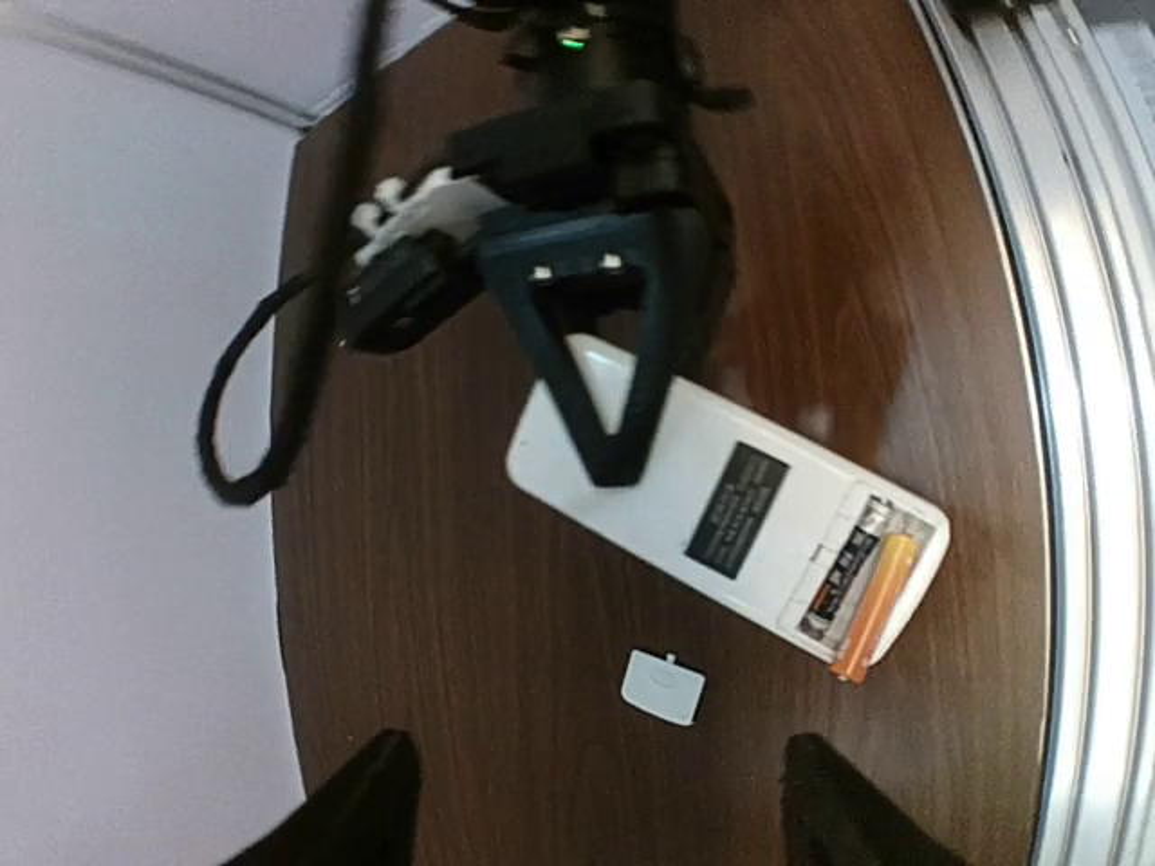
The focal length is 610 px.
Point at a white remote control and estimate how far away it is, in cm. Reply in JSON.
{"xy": [665, 515], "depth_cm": 17.4}
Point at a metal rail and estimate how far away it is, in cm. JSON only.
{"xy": [1081, 451], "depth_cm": 22.2}
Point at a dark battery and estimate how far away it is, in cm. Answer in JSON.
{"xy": [841, 569], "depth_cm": 15.8}
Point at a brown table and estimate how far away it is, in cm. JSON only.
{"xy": [452, 596], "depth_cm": 44.7}
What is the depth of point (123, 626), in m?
0.48
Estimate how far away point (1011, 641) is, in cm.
23.6
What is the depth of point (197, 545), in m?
0.56
